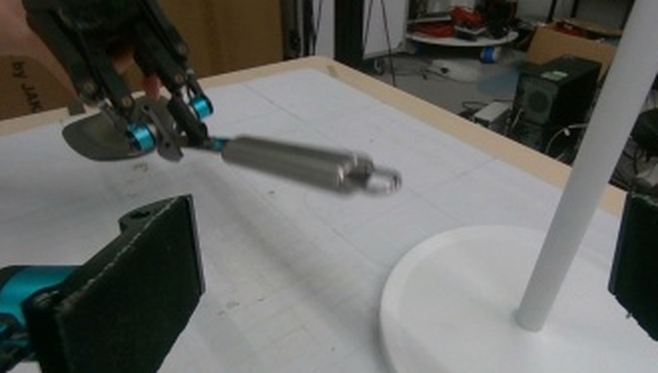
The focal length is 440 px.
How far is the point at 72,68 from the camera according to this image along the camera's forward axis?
10.72 inches

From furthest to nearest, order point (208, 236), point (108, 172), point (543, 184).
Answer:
1. point (108, 172)
2. point (543, 184)
3. point (208, 236)

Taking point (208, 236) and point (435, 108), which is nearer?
point (208, 236)

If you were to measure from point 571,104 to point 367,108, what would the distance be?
4.700ft

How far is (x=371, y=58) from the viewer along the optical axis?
2741 millimetres

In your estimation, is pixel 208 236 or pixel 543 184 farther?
pixel 543 184

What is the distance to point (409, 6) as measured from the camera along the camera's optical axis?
295.0 cm

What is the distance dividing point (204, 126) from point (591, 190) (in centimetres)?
24.2

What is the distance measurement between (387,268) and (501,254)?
0.093 m

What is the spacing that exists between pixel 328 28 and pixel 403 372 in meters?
1.647

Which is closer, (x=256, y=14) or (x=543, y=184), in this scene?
(x=543, y=184)

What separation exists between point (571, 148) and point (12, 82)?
2.239 metres

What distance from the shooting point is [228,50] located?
2.099 meters

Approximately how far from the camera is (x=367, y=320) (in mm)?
307

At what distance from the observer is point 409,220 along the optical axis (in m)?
0.401

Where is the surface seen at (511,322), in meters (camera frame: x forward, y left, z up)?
(0.288, -0.126, -0.093)

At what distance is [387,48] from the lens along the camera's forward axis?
2.723 metres

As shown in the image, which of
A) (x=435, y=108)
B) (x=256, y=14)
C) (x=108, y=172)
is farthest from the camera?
(x=256, y=14)

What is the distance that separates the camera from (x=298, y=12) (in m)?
2.231

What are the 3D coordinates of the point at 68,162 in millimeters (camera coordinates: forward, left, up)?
(502, 289, 26)

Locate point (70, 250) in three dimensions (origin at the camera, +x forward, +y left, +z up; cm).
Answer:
(37.7, 21.6, -5.4)

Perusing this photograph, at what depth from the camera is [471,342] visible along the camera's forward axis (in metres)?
0.276

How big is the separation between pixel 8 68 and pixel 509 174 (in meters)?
1.956
